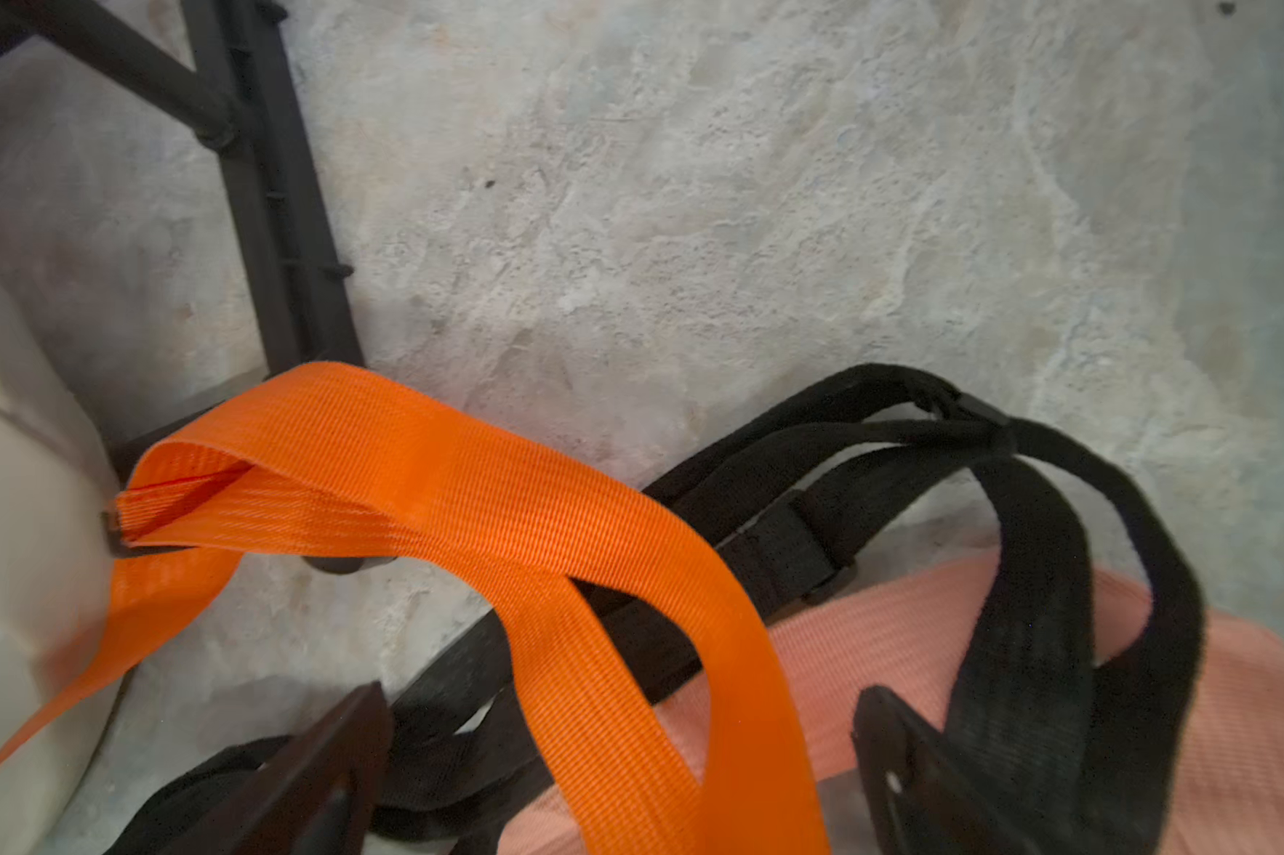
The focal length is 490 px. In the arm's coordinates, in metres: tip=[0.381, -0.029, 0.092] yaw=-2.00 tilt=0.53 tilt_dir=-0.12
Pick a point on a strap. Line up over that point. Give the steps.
Strap: at (328, 464)
Going straight down, the gripper lands at: (665, 618)
Error right in the picture ≈ -0.101 m
Error up in the picture ≈ 0.044 m
Picture right, in the arm's axes = (cos(yaw), sin(yaw)) = (cos(-2.00), sin(-2.00)) = (-0.416, -0.909)
Picture up, in the arm's axes = (-sin(yaw), cos(yaw)) = (0.909, -0.416)
Move = error right · picture right + error up · picture up = -0.101 · (-0.416, -0.909) + 0.044 · (0.909, -0.416) = (0.082, 0.074) m
Goal = tip + move = (0.381, -0.029) + (0.082, 0.074) = (0.463, 0.045) m
Distance to move = √(0.082² + 0.074²) = 0.110 m
Already lined up (within 0.02 m)? 0.110 ≥ 0.02, so no
